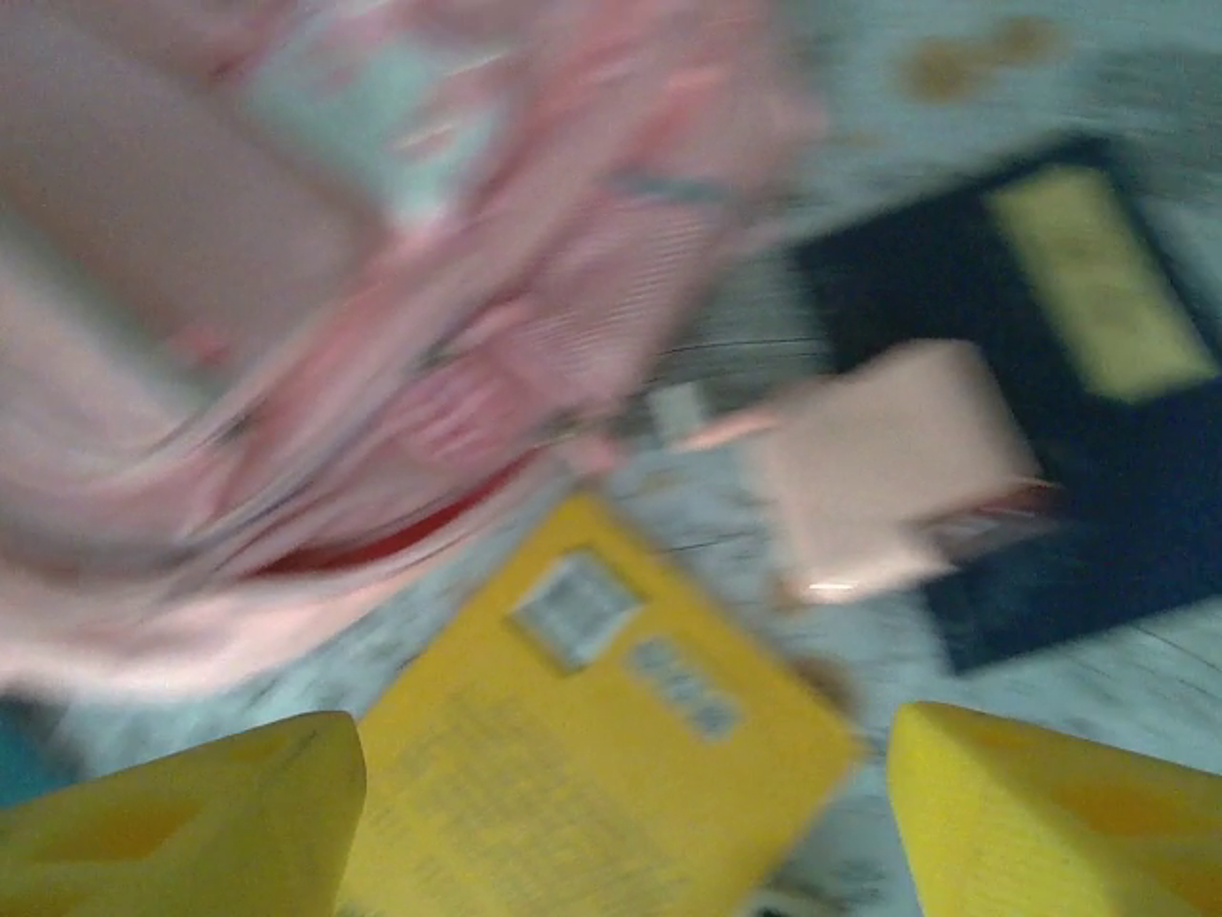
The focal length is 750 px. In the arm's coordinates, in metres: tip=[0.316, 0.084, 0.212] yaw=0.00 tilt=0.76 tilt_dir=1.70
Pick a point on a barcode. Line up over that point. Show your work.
Barcode: pixel (579, 606)
Where the gripper would land: (683, 712)
Offset right in the image ≈ -0.038 m
Offset up in the image ≈ 0.038 m
Image right, in the arm's axes = (cos(yaw), sin(yaw)) = (cos(0.00), sin(0.00)) = (1.000, 0.000)
Image up, in the arm's axes = (-sin(yaw), cos(yaw)) = (0.000, 1.000)
Move = offset right × image right + offset up × image up = -0.038 × (1.000, 0.000) + 0.038 × (0.000, 1.000) = (-0.038, 0.038) m
New position = tip + move = (0.316, 0.084) + (-0.038, 0.038) = (0.278, 0.122) m
Distance to move = √((-0.038)² + 0.038²) = 0.054 m
Lined up before moving (within 0.02 m)? 0.054 ≥ 0.02, so no
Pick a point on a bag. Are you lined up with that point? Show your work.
Bag: pixel (350, 258)
Where the gripper would land: (683, 712)
Offset right in the image ≈ -0.115 m
Offset up in the image ≈ 0.162 m
Image right, in the arm's axes = (cos(yaw), sin(yaw)) = (cos(0.00), sin(0.00)) = (1.000, 0.000)
Image up, in the arm's axes = (-sin(yaw), cos(yaw)) = (0.000, 1.000)
Move = offset right × image right + offset up × image up = -0.115 × (1.000, 0.000) + 0.162 × (0.000, 1.000) = (-0.115, 0.162) m
New position = tip + move = (0.316, 0.084) + (-0.115, 0.162) = (0.201, 0.246) m
Distance to move = √((-0.115)² + 0.162²) = 0.199 m
Lined up (within 0.02 m)? 0.199 ≥ 0.02, so no
